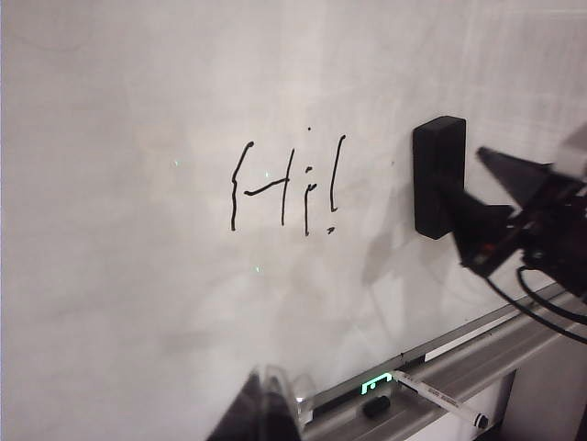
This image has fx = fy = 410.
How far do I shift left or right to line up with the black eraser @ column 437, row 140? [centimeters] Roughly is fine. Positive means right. 14
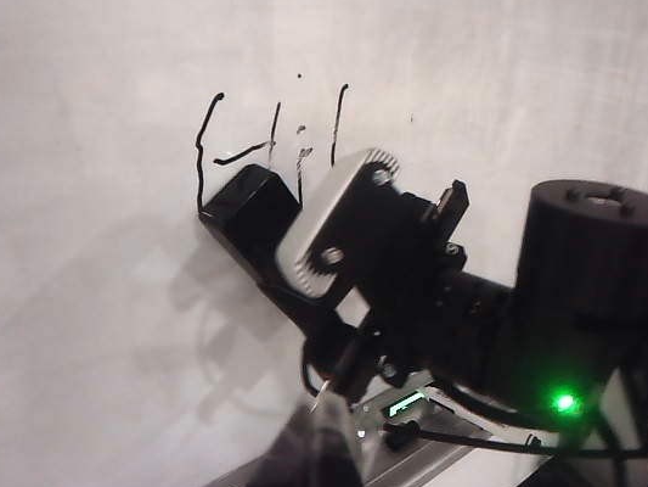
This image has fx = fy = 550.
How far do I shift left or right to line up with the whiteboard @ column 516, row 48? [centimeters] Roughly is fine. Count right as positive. 13
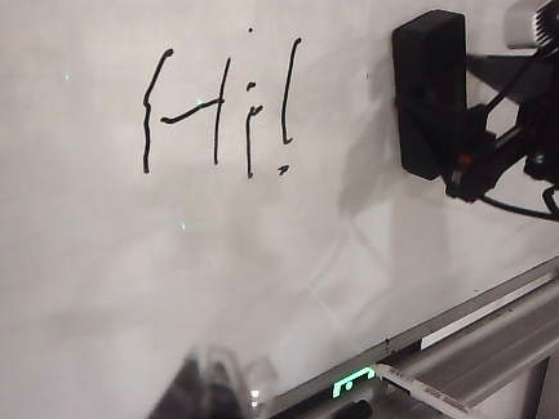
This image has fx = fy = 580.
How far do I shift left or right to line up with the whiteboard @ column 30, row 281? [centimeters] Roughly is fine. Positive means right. -12
